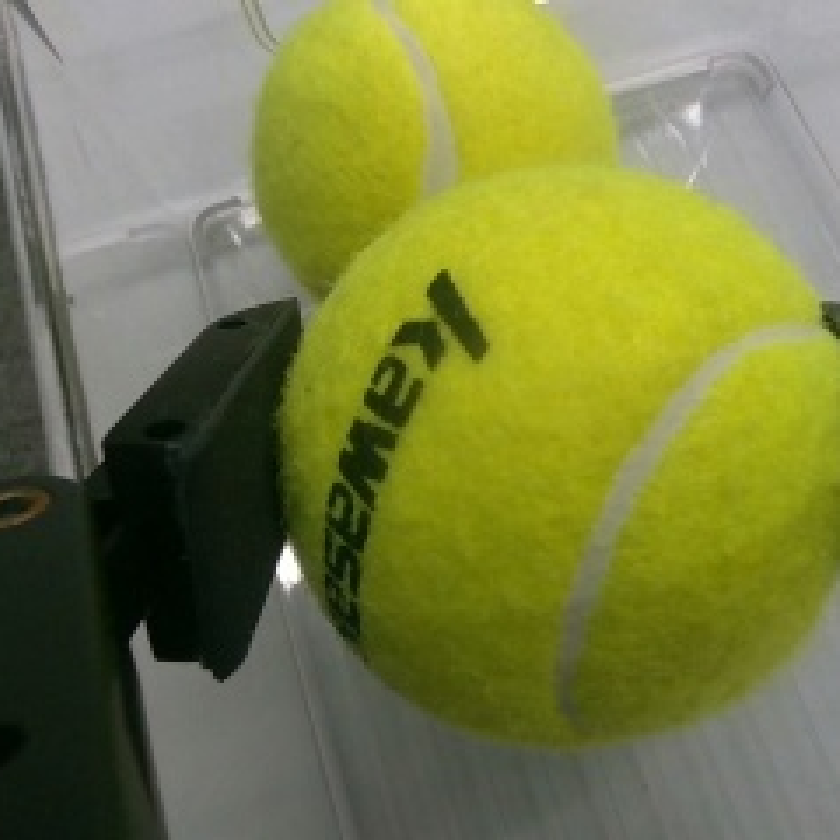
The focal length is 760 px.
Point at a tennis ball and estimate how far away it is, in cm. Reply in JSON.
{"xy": [572, 411], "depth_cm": 7.2}
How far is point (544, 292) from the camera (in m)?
0.07
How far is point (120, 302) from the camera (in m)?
0.17
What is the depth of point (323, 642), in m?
0.14
